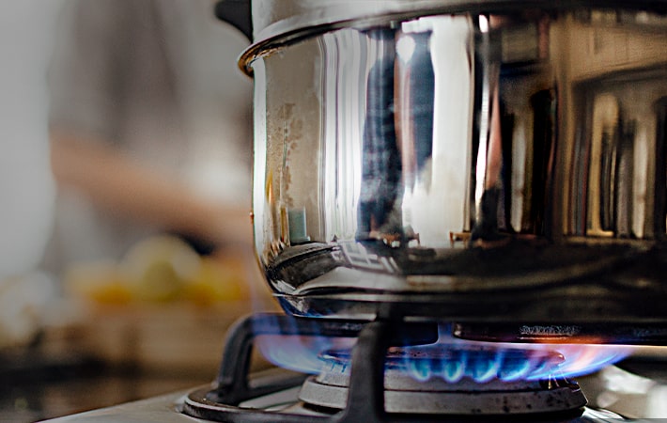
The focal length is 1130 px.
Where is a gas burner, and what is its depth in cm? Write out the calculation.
Pixel: (385, 380)
Edges: (191, 394), (577, 385)
Span in pixels = sqrt((577 - 191)^2 + (394 - 385)^2) = 386 px
Actual span: about 12.5 cm
Depth = focal length * actual span / span in pixels = 1130 * 12.5 / 386 = 36.6 cm
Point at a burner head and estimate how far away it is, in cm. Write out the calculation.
Pixel: (454, 382)
Edges: (307, 382), (578, 387)
Span in pixels = sqrt((578 - 307)^2 + (387 - 382)^2) = 271 px
Actual span: about 8.8 cm
Depth = focal length * actual span / span in pixels = 1130 * 8.8 / 271 = 36.7 cm
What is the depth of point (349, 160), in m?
0.358
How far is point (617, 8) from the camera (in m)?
0.339
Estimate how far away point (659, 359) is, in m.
0.501
